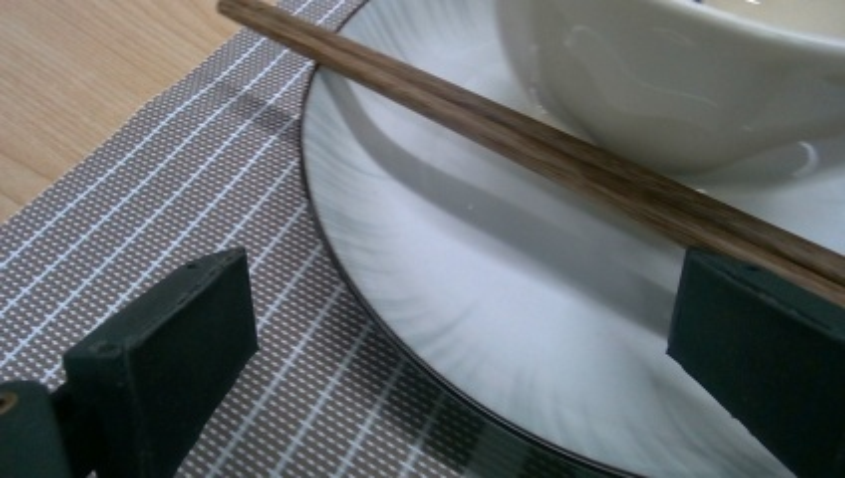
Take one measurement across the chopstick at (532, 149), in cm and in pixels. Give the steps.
Actual size ≈ 1.1 cm
Edge pixels: (525, 166), (544, 124)
Size in pixels = √((544 − 525)² + (166 − 124)²) = 46 px
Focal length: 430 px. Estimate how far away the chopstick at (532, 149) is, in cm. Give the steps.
Distance from the camera = focal length × actual size / size in pixels = 430 × 1.1 / 46 = 10.3 cm
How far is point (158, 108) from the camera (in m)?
0.156
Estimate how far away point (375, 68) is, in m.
0.116
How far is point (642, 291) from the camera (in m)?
0.114
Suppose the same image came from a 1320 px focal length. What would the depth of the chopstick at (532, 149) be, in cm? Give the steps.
Distance from the camera = focal length × actual size / size in pixels = 1320 × 1.1 / 46 = 31.6 cm
